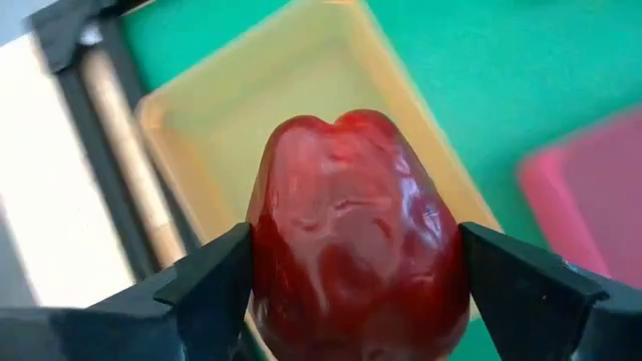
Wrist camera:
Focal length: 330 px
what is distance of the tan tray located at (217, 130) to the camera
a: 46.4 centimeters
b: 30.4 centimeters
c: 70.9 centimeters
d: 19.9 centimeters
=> b
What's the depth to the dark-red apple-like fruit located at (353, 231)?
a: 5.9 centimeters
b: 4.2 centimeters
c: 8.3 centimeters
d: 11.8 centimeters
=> c
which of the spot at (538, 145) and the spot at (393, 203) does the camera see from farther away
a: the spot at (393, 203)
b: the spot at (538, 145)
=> b
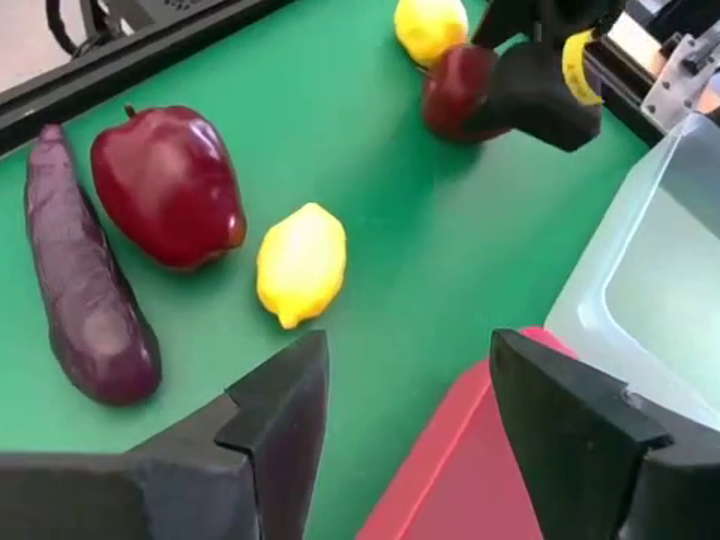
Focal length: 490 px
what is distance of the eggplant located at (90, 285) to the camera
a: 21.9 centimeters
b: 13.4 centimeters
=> a
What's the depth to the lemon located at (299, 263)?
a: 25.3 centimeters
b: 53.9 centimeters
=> a
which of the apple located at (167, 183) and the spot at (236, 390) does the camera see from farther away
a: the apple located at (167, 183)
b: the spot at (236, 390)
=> a
